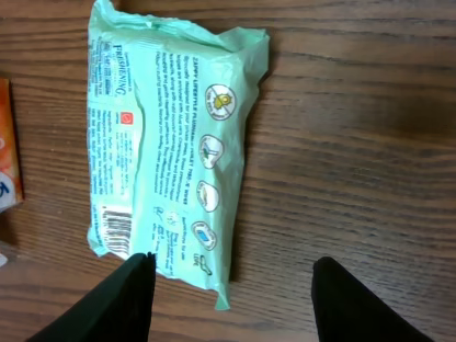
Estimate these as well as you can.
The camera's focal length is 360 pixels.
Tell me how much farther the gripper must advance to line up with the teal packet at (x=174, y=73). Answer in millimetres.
56 mm

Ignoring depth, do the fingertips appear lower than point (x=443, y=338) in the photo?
no

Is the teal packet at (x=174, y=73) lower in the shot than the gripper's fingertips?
no

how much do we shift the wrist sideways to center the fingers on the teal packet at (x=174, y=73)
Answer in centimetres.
left: 2.3 cm

